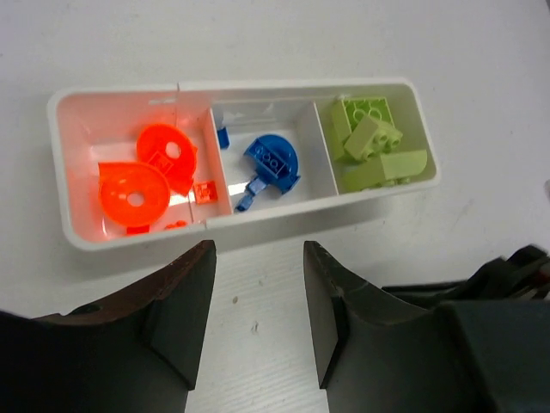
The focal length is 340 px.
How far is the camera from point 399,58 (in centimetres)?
37.7

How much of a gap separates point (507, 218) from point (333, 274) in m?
0.376

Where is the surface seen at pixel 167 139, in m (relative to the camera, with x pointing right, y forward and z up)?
(-0.080, 0.244, 0.052)

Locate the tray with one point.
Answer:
[284, 216]

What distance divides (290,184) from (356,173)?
0.060 meters

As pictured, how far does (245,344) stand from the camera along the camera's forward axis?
25.9 cm

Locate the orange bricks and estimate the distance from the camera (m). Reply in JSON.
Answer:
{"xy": [133, 196], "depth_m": 0.242}

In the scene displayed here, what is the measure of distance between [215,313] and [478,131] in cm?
36.3

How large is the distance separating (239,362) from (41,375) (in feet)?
0.759

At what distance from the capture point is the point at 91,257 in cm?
23.6

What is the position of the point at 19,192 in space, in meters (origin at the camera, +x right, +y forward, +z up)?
(-0.178, 0.230, 0.013)

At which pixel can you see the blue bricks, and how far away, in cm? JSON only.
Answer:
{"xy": [273, 158], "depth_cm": 27.5}

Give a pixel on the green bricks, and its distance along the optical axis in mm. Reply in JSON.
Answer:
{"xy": [369, 138], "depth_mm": 256}

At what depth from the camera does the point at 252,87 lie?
236 mm

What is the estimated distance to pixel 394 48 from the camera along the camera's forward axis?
0.378 m

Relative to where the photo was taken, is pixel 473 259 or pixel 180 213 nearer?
pixel 180 213

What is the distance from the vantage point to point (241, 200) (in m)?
0.270

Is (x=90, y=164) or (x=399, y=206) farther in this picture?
(x=399, y=206)

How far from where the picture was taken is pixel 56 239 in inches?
9.10

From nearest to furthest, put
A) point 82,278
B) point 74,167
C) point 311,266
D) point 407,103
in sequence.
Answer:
point 311,266, point 74,167, point 82,278, point 407,103

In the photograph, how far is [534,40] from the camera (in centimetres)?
47.5
